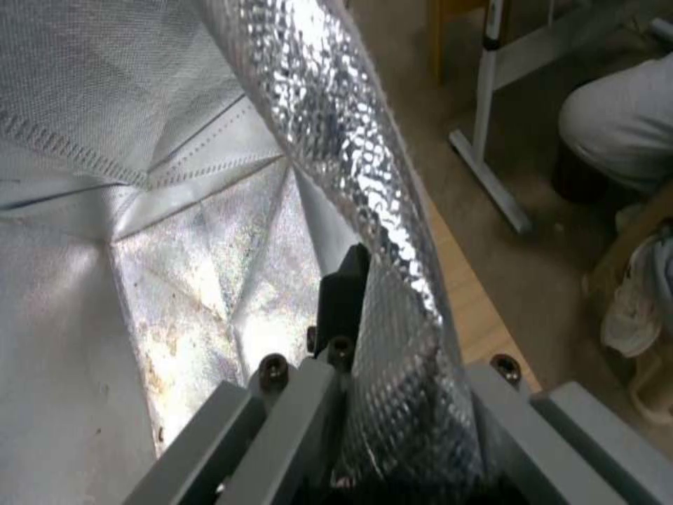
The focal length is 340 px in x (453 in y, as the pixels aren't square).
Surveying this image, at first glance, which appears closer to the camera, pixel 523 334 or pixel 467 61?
pixel 523 334

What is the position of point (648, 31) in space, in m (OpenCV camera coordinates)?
(1.470, -0.787, 1.592)

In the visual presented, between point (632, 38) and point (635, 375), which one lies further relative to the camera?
point (632, 38)

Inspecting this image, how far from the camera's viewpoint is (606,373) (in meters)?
0.938

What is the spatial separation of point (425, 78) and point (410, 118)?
0.851ft

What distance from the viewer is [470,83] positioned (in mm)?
1694

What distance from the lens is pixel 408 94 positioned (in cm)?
176.1

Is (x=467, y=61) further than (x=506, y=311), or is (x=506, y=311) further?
(x=467, y=61)

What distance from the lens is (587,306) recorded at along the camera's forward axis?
3.411ft

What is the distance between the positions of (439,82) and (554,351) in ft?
3.840

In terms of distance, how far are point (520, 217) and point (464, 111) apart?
0.580 m

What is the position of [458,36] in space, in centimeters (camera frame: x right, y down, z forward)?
(68.8, -93.1, 192.2)

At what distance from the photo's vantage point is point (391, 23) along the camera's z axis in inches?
85.02

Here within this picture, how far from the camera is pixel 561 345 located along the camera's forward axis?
100.2cm

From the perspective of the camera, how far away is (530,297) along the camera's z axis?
109.7 centimetres

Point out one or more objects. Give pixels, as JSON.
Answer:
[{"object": "foil wall", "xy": [364, 210]}]

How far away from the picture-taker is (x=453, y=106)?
163.9 cm

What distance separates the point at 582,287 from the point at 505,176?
439mm
